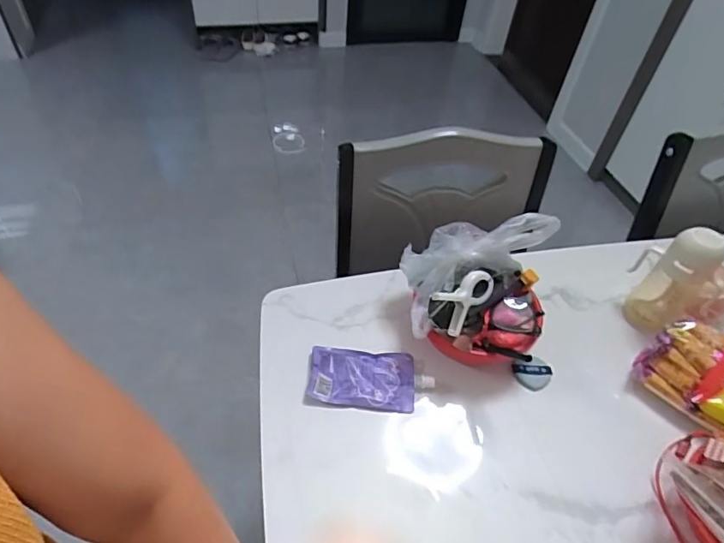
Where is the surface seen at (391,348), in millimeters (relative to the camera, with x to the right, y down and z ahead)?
(43, 114, 738)

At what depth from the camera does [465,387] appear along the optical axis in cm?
71.1

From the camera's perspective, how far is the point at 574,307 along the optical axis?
0.835 m

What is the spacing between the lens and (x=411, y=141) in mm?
840

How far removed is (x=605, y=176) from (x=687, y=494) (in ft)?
7.106

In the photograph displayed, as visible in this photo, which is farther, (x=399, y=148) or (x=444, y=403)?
(x=399, y=148)

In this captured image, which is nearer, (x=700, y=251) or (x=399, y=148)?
(x=700, y=251)

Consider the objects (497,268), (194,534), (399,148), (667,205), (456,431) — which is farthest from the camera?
(667,205)

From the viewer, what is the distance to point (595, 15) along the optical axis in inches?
89.81

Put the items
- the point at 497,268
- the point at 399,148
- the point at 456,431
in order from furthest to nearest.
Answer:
the point at 399,148, the point at 497,268, the point at 456,431

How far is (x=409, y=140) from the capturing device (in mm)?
839

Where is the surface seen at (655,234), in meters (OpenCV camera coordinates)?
(0.589, -0.075, 1.023)

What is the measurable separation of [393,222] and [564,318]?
354mm

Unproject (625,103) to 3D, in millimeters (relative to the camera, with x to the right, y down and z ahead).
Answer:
(1116, -715, 2158)

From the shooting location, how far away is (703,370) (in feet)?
2.203

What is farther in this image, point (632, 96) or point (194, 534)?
point (632, 96)

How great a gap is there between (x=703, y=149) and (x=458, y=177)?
46.0cm

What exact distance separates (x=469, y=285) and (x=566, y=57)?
7.806 ft

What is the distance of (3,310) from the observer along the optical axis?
0.238 metres

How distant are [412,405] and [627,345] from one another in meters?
0.372

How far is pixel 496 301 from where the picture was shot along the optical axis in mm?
683

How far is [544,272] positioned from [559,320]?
94 mm

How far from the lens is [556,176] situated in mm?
2450
